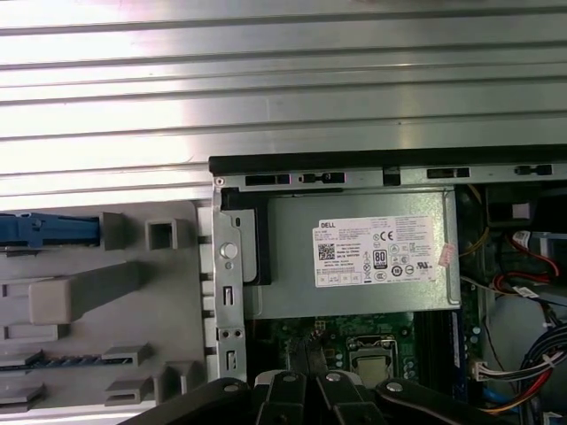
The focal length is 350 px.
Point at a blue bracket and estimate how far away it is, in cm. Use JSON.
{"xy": [30, 229], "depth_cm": 23.9}
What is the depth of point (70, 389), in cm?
36.0
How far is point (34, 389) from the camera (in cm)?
35.4
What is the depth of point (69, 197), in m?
0.373
